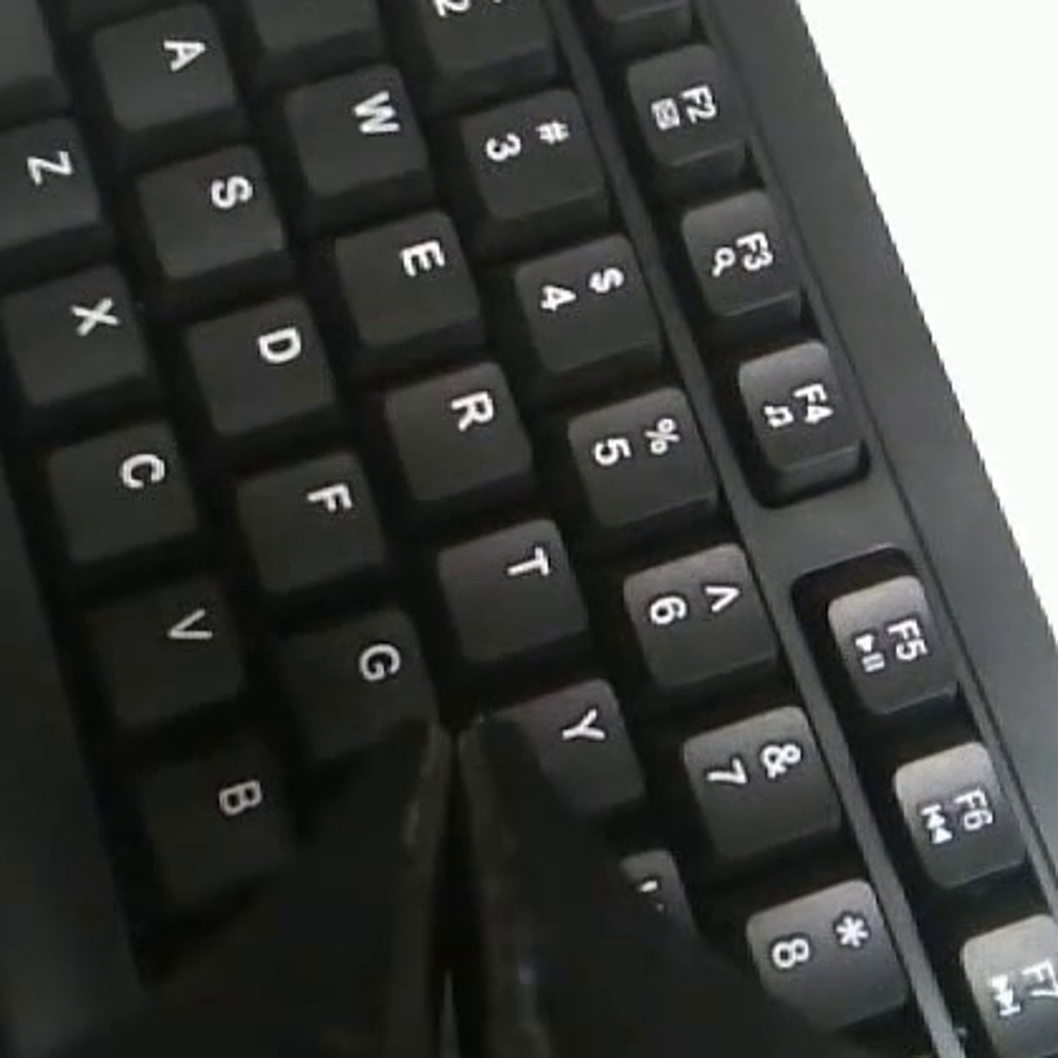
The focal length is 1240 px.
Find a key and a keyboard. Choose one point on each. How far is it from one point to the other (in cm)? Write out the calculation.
Key: pixel (824, 948), depth ≈ 13.1 cm
Keyboard: pixel (213, 380), depth ≈ 14.1 cm
Gap across the image ≈ 9.0 cm
Depth gap = 14.1 − 13.1 = 1.0 cm
Total distance = √(gap across the image² + depth gap²) = √(9.0² + 1.0²) = 9.1 cm
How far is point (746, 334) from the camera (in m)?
0.145
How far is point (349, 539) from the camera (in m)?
0.138
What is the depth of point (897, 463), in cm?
14.4
